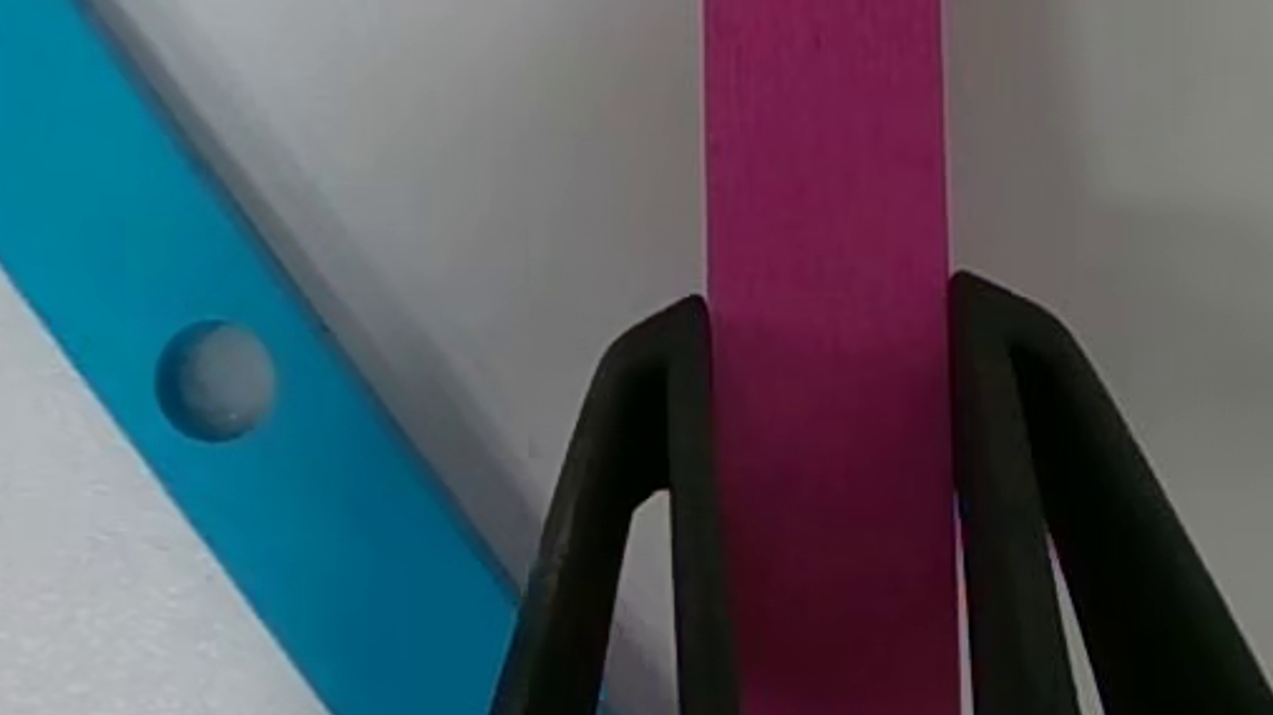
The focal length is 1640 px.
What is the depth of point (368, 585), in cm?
13.4
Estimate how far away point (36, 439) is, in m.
0.141
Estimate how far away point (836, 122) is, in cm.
12.1
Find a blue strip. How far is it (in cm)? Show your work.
Location: (134, 295)
Edge pixels: (69, 356), (255, 218)
Apparent size = √((255 − 69)² + (356 − 218)²) = 232 px
True size ≈ 1.9 cm
Depth = focal length × true size ÷ apparent size = 1640 × 1.9 ÷ 232 = 13.4 cm
